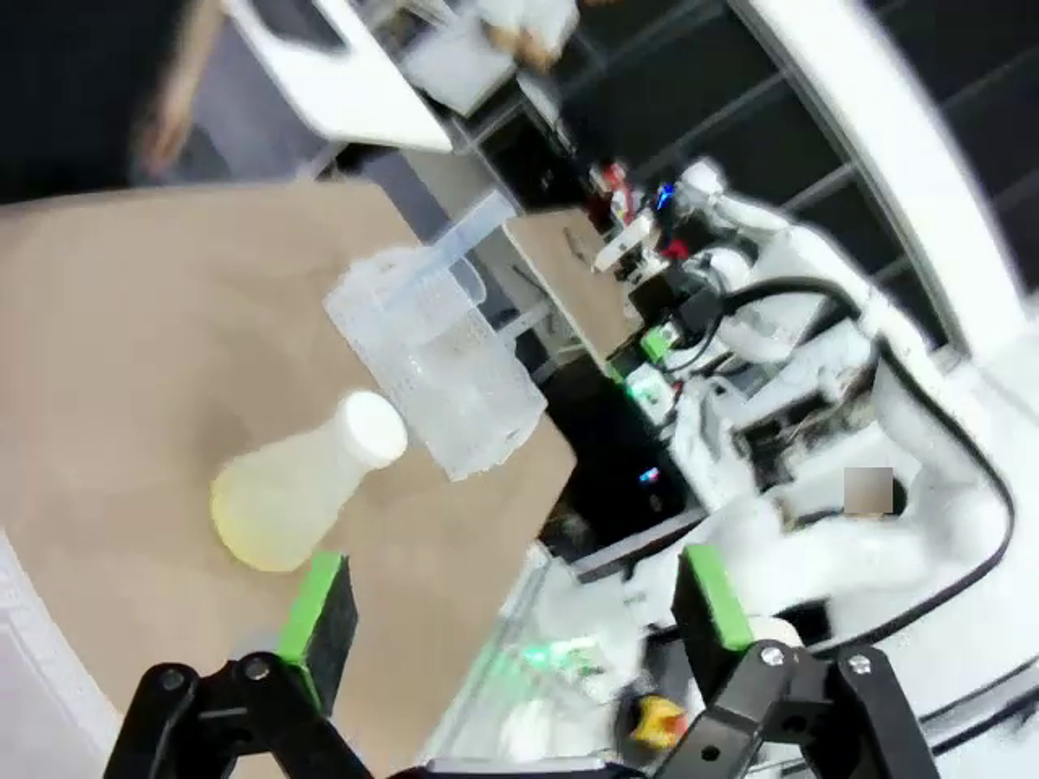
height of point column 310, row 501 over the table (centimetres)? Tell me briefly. It's 10.0 centimeters up.
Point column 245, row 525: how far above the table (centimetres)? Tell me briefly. It's 3.3 centimeters up.
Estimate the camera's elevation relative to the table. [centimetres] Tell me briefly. It's 42.2 centimeters up.
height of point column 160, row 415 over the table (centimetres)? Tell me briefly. Its height is 0.0 centimeters.
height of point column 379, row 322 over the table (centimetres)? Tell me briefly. Its height is 5.6 centimeters.
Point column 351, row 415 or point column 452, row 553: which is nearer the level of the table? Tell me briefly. It's point column 452, row 553.
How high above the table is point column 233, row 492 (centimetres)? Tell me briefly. It's 3.4 centimeters up.
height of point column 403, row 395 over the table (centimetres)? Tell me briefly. Its height is 2.0 centimeters.
